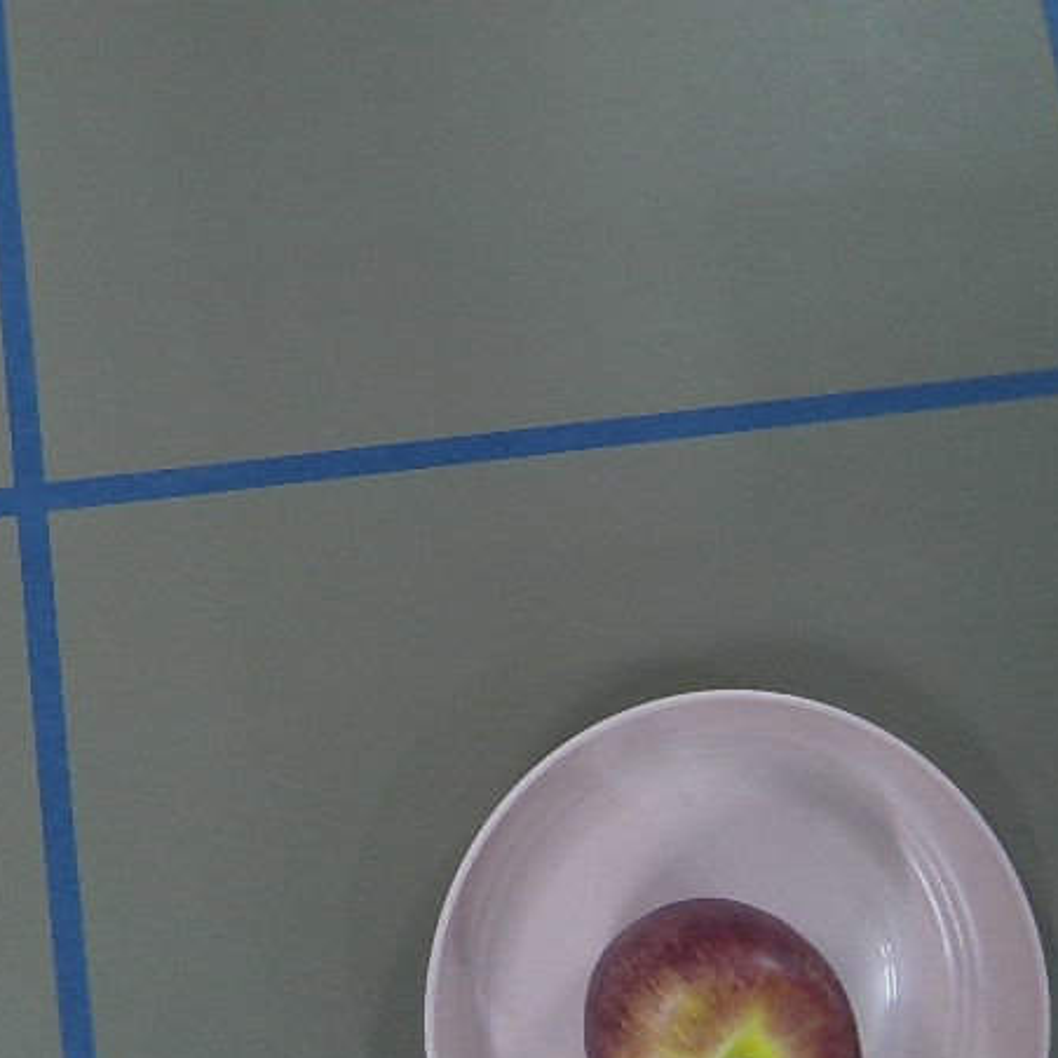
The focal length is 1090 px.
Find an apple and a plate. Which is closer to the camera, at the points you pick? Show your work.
Apple: pixel (726, 1033), depth ≈ 29.5 cm
Plate: pixel (519, 941), depth ≈ 36.0 cm
Depths: 29.5 < 36.0
Closer to the camera: apple
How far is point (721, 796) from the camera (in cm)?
37.2
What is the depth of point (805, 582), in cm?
38.9
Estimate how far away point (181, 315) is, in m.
0.383
